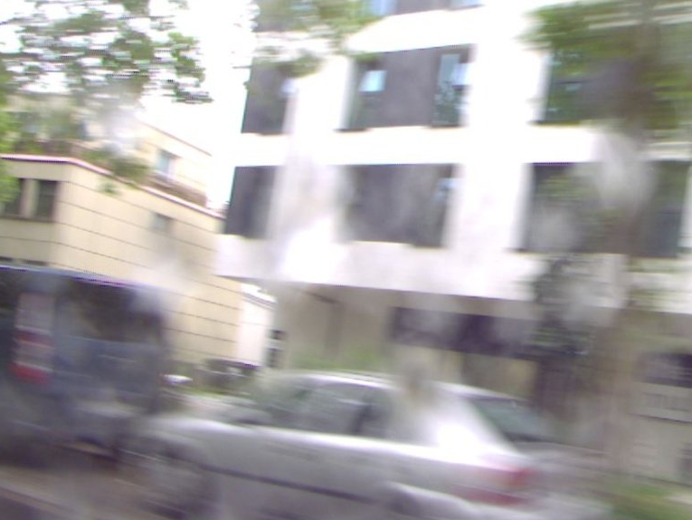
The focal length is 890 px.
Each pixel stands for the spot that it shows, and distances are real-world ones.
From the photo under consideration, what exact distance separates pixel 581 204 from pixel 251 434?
11133mm

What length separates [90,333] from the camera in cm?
968

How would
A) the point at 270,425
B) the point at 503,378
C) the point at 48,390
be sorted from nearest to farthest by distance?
the point at 270,425, the point at 48,390, the point at 503,378

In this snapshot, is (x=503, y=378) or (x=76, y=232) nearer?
(x=76, y=232)

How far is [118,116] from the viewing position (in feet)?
68.7

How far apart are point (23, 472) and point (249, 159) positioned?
1964 cm

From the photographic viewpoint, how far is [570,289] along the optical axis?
55.2ft

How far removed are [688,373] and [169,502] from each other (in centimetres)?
1612

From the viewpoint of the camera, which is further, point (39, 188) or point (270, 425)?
point (39, 188)

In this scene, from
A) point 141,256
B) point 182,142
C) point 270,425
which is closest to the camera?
point 270,425

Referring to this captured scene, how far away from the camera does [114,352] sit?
9793 mm

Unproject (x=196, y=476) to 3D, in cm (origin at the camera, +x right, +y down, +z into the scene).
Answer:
(-122, 175, 770)

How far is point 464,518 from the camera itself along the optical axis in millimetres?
5929

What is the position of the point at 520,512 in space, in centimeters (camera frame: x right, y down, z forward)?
(121, 168, 599)

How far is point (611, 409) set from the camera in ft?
27.4

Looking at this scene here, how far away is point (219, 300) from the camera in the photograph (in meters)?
41.2

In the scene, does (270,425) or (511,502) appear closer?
(511,502)

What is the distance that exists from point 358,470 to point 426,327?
20.3m

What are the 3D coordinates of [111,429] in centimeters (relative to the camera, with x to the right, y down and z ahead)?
(-235, 170, 967)

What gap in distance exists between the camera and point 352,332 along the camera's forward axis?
2841 cm

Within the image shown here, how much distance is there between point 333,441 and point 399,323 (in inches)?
809

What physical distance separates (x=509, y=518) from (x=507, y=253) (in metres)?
16.1

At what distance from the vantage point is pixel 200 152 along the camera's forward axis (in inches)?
1653
